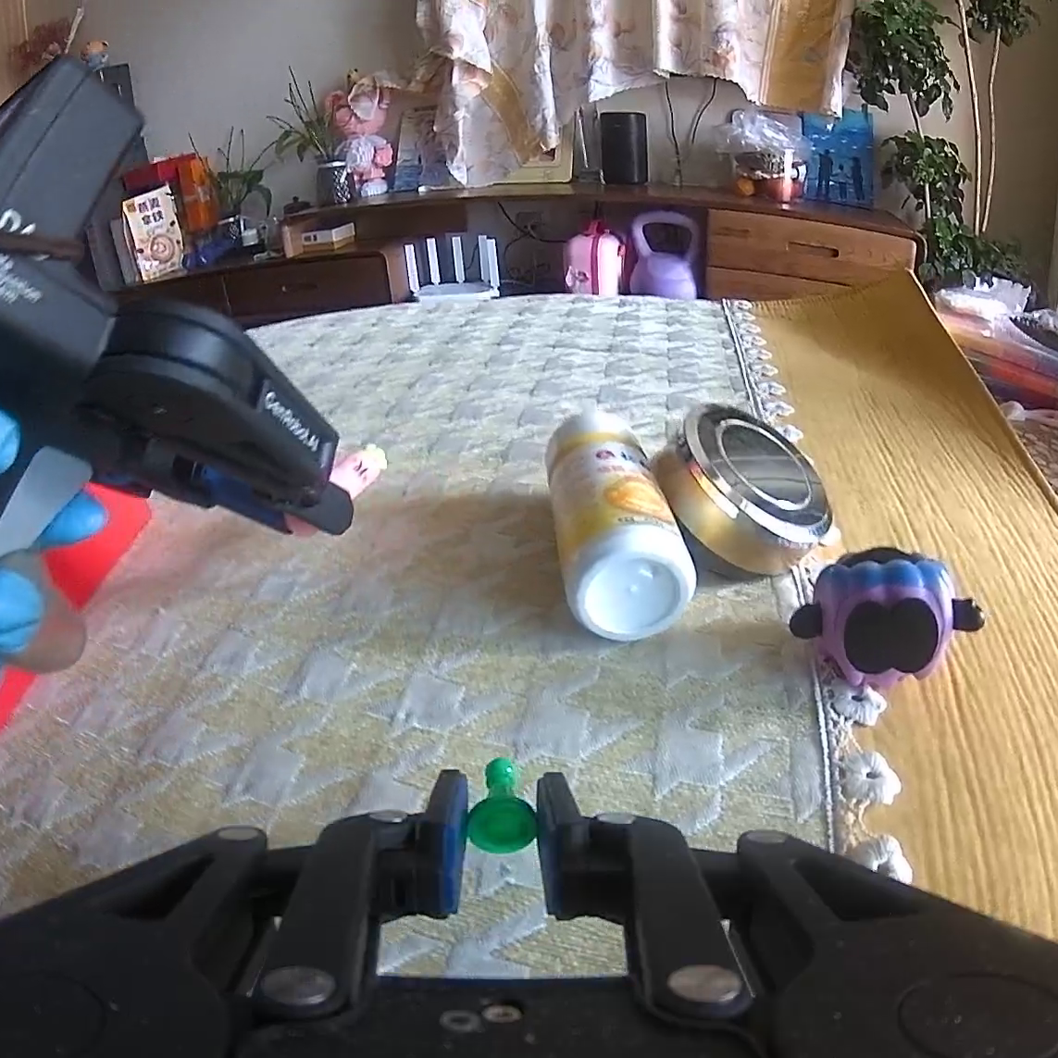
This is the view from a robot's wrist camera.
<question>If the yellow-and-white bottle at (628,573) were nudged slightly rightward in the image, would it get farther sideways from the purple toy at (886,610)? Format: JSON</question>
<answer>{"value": "no"}</answer>
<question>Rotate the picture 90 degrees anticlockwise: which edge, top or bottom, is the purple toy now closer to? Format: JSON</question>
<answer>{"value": "top"}</answer>
